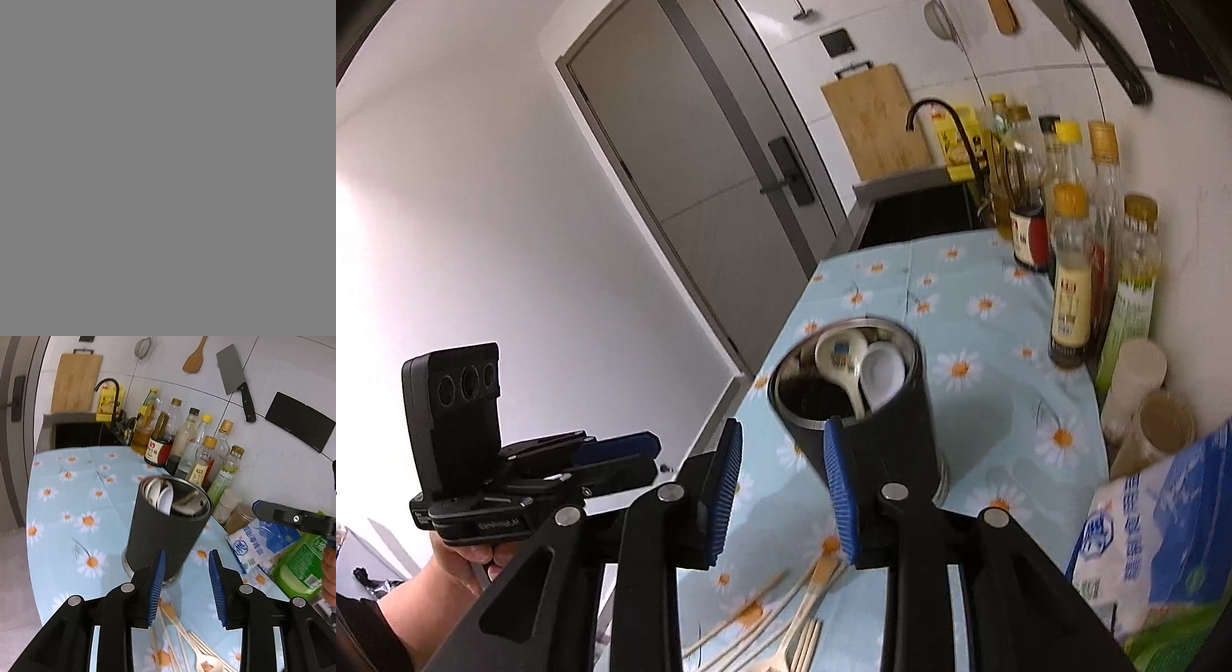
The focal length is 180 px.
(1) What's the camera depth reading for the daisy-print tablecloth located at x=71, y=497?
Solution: around 41.0 cm
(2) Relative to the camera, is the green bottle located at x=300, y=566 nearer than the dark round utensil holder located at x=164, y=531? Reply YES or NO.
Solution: NO
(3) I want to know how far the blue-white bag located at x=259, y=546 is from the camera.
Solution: around 38.2 cm
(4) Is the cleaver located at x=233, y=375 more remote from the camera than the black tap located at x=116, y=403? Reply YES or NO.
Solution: NO
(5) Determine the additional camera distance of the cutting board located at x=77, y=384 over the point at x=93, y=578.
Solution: around 48.9 cm
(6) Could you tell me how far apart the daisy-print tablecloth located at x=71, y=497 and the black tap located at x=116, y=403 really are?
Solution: around 71.1 cm
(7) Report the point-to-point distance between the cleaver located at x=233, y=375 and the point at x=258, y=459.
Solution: around 27.1 cm
